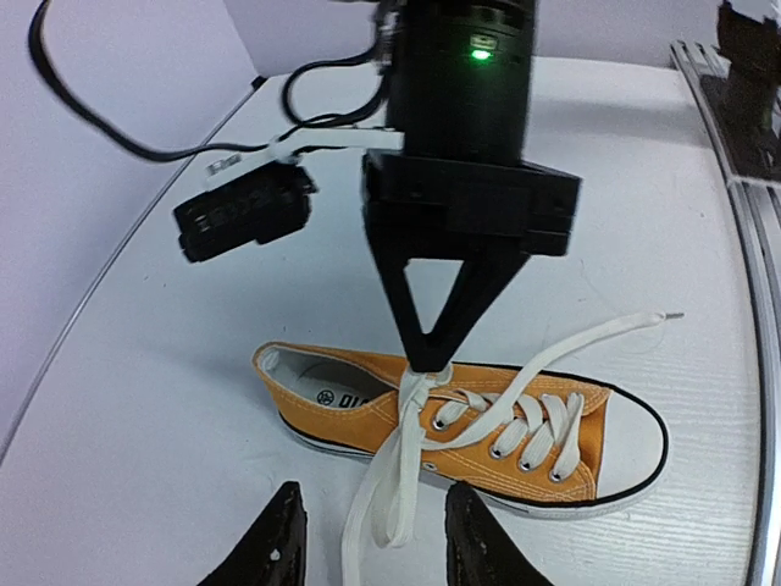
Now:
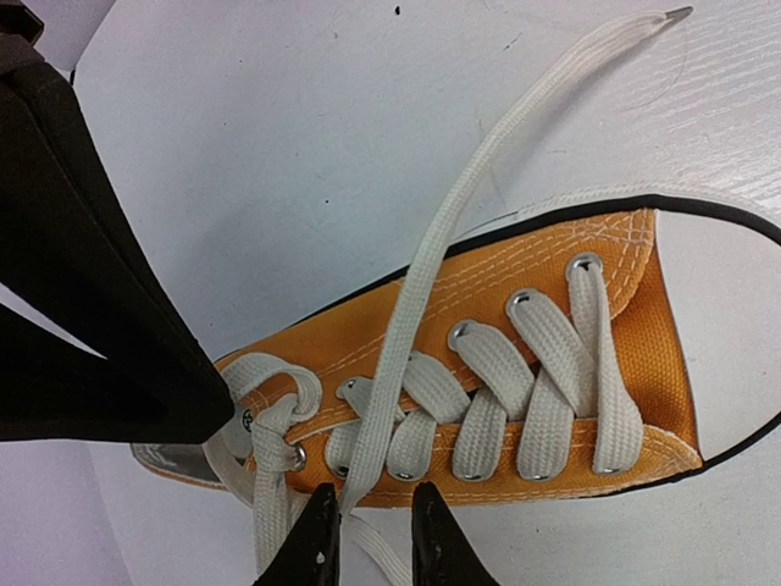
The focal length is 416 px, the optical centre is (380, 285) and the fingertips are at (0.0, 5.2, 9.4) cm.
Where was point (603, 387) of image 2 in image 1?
[569, 437]
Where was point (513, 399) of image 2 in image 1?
[532, 426]
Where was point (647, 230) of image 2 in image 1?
[605, 394]
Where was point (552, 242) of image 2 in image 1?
[565, 383]
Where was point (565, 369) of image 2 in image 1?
[557, 424]
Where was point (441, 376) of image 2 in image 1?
[507, 405]
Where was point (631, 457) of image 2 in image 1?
[569, 470]
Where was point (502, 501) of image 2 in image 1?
[496, 480]
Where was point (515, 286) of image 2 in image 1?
[546, 390]
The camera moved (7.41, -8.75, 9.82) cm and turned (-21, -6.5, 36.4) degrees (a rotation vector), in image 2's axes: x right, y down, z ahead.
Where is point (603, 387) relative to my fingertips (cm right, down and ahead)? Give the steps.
In image 1: (569, 437)
Lens distortion: significant, but it mostly cancels in the depth
Without the rotation = (569, 437) rotated by (21, 6.5, -36.4) degrees = (634, 130)
Parallax in y = 130 - 387 = -257 px
Pixels from centre = 130 - 285 = -155 px
Depth = (focal length * move down - pixels from centre * move ahead) / parallax = (416 * (-8.75) - (-155) * 9.82) / (-257) = (-3640 - (-1522.1)) / (-257) = -2117.9 / (-257) = 8.2 cm
Right of the camera ≈ 5.0 cm
Down from the camera ≈ 2.3 cm
From the fingertips = (right, down, depth) - fingertips = (5.0, 2.3, 8.2) - (0.0, 5.2, 9.4) = (5.0, -2.9, -1.2) cm
Between the fingers? no
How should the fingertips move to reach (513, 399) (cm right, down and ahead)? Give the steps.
In image 1: (532, 426)
Lens distortion: significant, but it mostly cancels in the depth
Without the rotation = (532, 426) rotated by (21, 6.5, -36.4) degrees = (593, 145)
Parallax in y = 145 - 399 = -254 px
Pixels from centre = 145 - 285 = -140 px
Depth = (focal length * move down - pixels from centre * move ahead) / parallax = (416 * (-8.75) - (-140) * 9.82) / (-254) = (-3640 - (-1374.8)) / (-254) = -2265.2 / (-254) = 8.9 cm
Right of the camera ≈ 3.0 cm
Down from the camera ≈ 2.6 cm
From the fingertips = (right, down, depth) - fingertips = (3.0, 2.6, 8.9) - (0.0, 5.2, 9.4) = (3.0, -2.6, -0.5) cm
Between the fingers? no
